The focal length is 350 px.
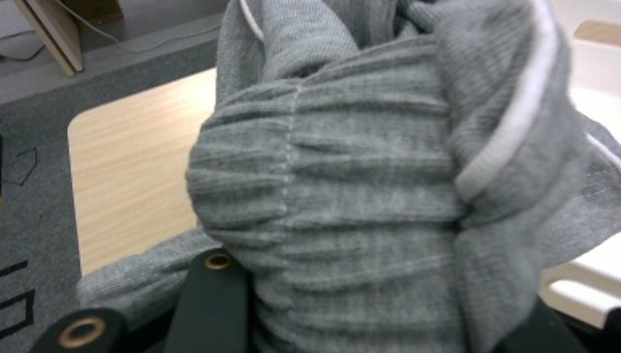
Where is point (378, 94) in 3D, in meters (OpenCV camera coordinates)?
(0.013, -0.015, 0.065)

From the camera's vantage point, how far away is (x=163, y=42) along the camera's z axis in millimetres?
1586

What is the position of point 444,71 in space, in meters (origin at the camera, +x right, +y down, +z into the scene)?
(0.024, -0.019, 0.064)

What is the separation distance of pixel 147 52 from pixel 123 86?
0.758 feet

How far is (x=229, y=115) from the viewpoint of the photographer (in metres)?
0.076

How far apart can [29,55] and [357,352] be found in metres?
2.064

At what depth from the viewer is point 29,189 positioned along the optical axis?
112.9cm

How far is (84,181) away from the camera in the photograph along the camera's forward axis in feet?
1.105

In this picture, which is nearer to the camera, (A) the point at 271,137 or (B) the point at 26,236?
(A) the point at 271,137

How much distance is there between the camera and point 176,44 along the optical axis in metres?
1.577

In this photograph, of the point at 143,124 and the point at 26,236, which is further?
the point at 26,236

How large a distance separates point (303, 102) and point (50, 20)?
1718 mm

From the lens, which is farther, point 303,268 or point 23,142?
point 23,142

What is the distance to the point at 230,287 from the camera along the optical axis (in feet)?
0.226

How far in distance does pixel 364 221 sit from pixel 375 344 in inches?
0.86

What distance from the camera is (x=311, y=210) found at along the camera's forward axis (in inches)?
2.56

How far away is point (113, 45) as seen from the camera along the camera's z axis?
1.589 metres
